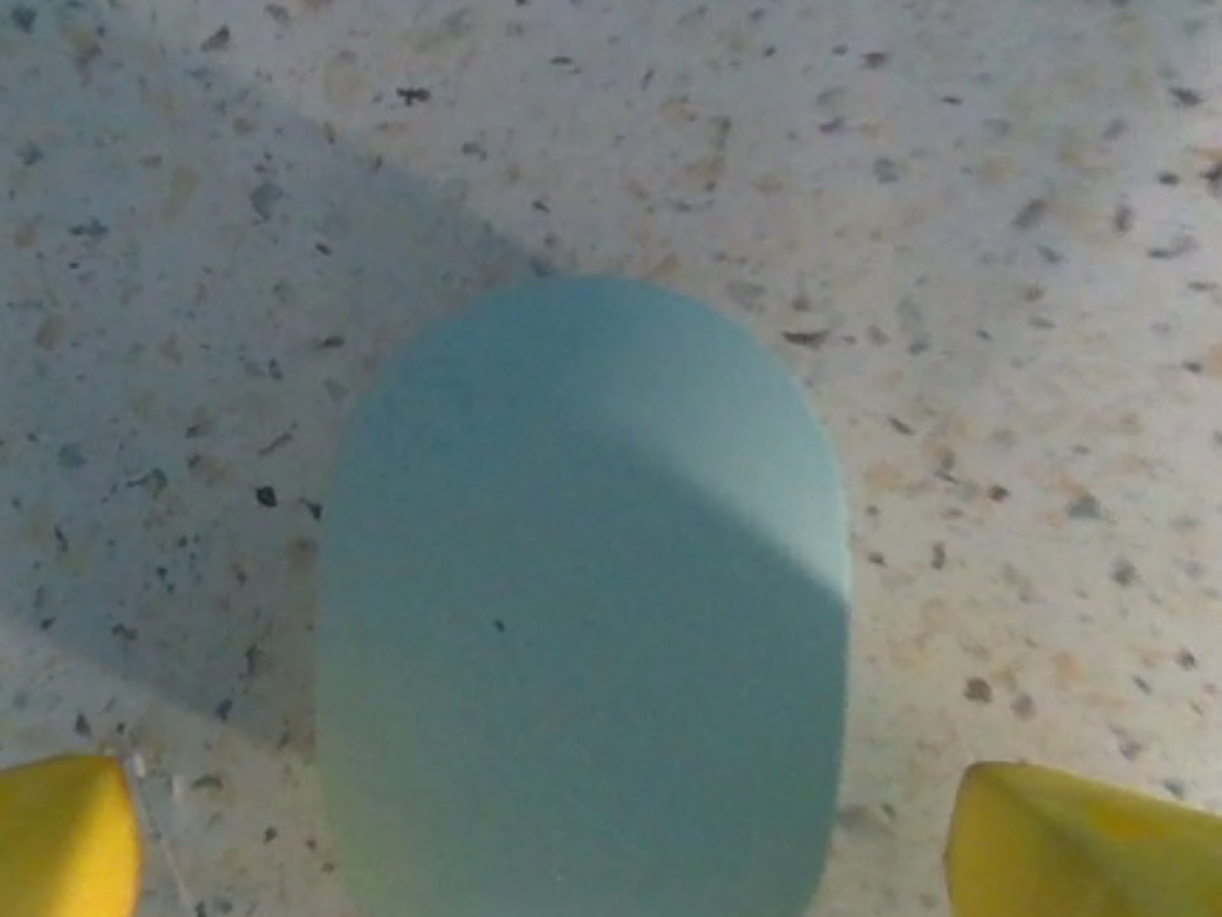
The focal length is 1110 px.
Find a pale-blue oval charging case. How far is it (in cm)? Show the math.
Position in the image: (584, 635)
Edge pixels: (318, 659), (844, 659)
Span in the image = 844 - 318 = 526 px
Actual span ≈ 4.0 cm
Distance = focal length · actual span / span in the image = 1110 · 4.0 / 526 = 8.4 cm
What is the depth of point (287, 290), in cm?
10.6
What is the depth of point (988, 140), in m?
0.100
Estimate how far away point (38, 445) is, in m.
0.110
